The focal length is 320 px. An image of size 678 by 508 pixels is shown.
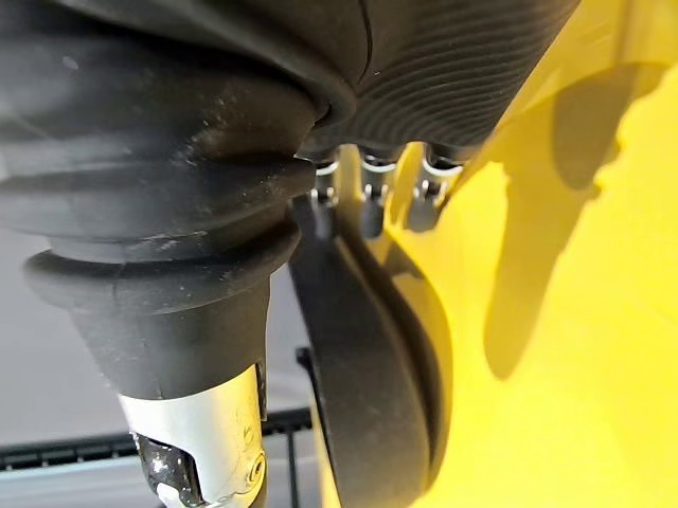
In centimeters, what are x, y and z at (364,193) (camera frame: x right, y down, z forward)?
(1.8, -3.8, 16.6)

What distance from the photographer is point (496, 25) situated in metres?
0.057

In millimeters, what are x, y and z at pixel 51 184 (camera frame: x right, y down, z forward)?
(-39, -12, 45)

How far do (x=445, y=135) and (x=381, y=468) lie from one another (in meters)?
0.144

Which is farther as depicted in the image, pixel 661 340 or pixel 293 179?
pixel 661 340

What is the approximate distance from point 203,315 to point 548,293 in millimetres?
158

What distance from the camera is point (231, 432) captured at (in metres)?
0.076

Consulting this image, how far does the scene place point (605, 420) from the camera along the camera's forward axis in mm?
86

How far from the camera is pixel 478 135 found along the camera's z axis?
0.097 m

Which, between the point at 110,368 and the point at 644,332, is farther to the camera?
the point at 644,332

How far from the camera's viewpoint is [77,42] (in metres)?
0.036

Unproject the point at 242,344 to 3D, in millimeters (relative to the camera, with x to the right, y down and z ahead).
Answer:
(-19, 17, 69)

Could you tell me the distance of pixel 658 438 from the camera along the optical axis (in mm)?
71

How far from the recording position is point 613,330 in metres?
0.137

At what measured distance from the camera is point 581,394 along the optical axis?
0.136 metres

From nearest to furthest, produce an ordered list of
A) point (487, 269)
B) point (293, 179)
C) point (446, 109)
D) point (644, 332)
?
point (293, 179), point (446, 109), point (644, 332), point (487, 269)

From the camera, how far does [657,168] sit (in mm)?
106

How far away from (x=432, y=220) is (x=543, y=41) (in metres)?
0.097

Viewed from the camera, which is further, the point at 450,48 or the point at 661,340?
the point at 661,340

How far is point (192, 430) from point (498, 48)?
0.102 meters

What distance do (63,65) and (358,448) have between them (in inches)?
6.39

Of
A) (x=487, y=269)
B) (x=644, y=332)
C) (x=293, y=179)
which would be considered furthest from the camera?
(x=487, y=269)
